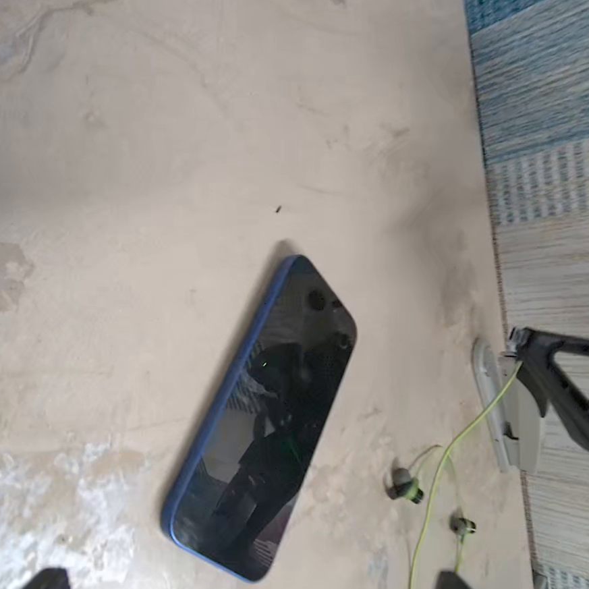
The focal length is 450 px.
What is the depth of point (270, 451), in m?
0.222
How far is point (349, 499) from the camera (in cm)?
27.8
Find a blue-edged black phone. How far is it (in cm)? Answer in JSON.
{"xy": [233, 494], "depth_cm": 20.4}
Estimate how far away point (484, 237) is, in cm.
45.4
